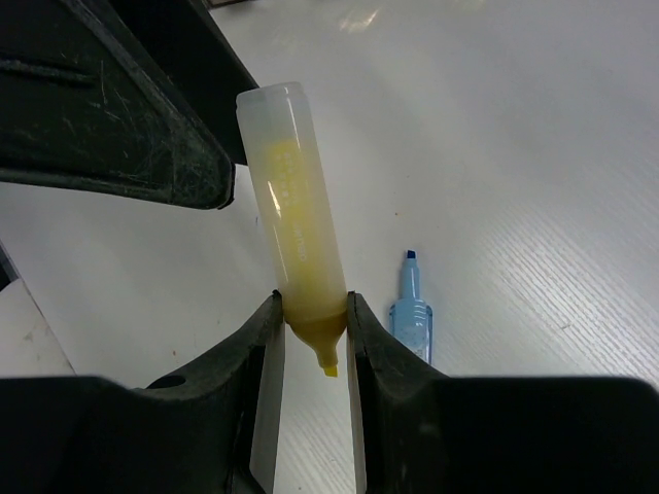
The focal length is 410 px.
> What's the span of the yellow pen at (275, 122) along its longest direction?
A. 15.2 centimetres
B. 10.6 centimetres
B. 10.6 centimetres
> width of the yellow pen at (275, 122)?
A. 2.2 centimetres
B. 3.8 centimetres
A. 2.2 centimetres
